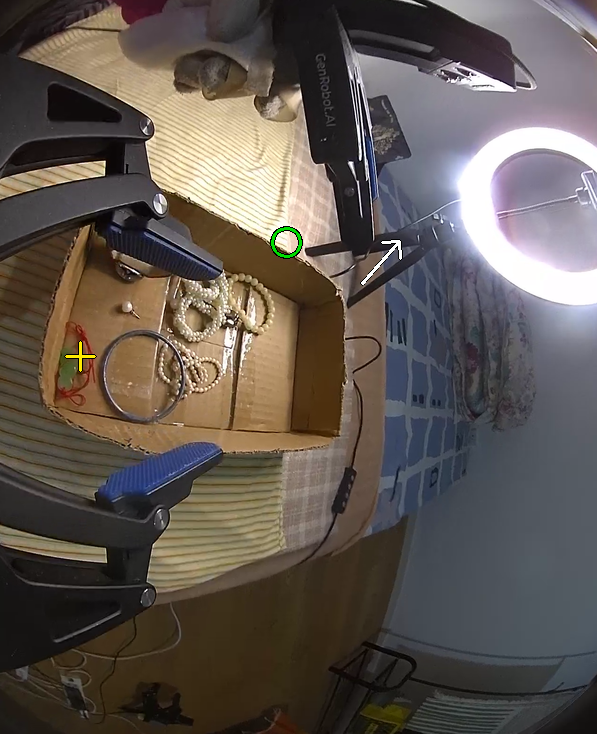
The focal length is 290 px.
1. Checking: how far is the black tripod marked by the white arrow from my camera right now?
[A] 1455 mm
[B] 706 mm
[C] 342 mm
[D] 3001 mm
C
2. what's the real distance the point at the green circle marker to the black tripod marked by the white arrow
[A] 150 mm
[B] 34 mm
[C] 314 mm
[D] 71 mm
A
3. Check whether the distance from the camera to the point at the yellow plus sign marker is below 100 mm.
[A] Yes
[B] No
B
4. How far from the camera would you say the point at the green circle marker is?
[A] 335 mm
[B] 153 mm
A
